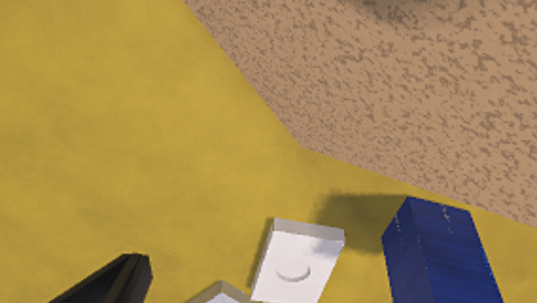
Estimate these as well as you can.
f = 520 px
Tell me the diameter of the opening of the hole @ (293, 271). 2.3 cm
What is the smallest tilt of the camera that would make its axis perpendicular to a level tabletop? 40°
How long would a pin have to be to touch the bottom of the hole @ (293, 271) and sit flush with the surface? 0.4 cm
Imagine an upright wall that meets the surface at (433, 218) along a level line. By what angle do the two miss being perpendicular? 90°
